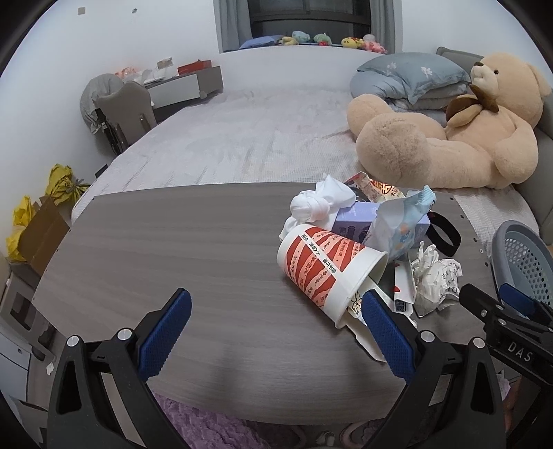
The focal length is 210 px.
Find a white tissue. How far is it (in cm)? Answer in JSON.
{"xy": [317, 206], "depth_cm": 18.6}
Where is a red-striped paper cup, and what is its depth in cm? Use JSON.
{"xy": [329, 265], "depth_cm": 15.1}
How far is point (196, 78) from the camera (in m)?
1.056
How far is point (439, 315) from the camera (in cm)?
16.1
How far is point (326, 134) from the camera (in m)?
0.703
